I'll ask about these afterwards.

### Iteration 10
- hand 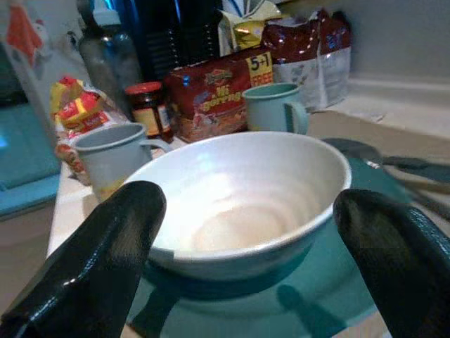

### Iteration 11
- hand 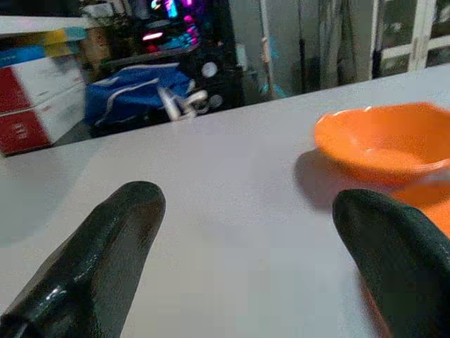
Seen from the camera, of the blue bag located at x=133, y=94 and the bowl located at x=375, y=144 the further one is the blue bag.
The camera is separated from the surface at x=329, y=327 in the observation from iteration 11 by 211 millimetres.
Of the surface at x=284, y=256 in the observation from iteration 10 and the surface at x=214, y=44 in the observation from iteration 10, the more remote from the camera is the surface at x=214, y=44 in the observation from iteration 10.
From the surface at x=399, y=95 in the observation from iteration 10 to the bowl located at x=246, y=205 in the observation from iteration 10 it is 384 millimetres.
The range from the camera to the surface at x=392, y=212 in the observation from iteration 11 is 75 millimetres.
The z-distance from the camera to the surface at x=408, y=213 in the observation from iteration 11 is 73 millimetres.
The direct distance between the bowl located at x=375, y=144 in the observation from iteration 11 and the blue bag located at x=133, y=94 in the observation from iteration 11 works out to 588 millimetres.
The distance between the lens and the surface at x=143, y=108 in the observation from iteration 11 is 761 millimetres.
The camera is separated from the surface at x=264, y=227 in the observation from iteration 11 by 319 millimetres.
